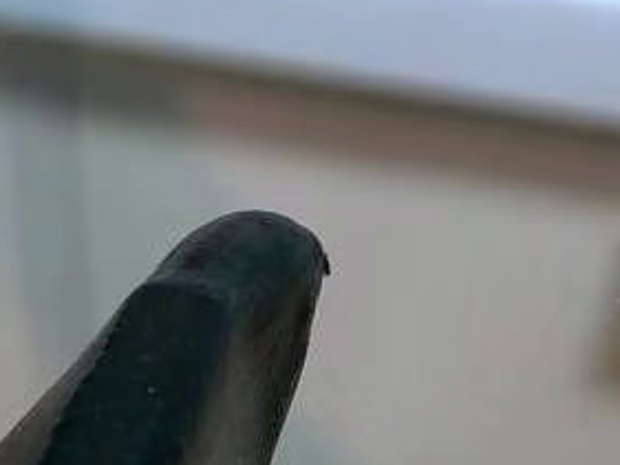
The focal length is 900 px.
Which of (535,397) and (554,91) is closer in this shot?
(554,91)

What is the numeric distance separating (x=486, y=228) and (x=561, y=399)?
7.9cm

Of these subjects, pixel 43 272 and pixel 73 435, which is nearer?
pixel 73 435

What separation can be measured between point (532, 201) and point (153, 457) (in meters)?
0.212

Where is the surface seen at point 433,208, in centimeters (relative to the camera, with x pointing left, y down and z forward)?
(-3.7, -0.7, 26.6)

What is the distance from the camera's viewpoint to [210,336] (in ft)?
0.235

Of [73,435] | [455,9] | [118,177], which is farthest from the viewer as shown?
[118,177]

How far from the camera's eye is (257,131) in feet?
0.855

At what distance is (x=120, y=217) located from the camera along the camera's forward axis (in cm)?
29.0

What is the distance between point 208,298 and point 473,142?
0.184 metres

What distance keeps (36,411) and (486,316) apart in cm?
23.2

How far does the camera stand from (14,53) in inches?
10.18

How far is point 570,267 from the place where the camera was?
0.271 m

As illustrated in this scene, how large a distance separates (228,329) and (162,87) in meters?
0.193

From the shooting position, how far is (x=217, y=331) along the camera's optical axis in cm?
7.3

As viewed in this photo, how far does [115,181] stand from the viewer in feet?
0.923

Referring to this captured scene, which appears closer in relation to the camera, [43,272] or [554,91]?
[554,91]

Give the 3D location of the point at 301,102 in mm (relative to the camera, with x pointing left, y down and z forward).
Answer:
(2, -37, 252)

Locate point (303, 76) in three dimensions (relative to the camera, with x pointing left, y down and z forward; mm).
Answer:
(2, -43, 246)

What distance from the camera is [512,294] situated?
0.921 ft

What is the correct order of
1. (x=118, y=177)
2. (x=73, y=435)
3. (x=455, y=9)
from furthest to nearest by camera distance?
1. (x=118, y=177)
2. (x=455, y=9)
3. (x=73, y=435)

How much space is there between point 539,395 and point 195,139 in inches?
5.74

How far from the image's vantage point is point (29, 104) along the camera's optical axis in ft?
0.880
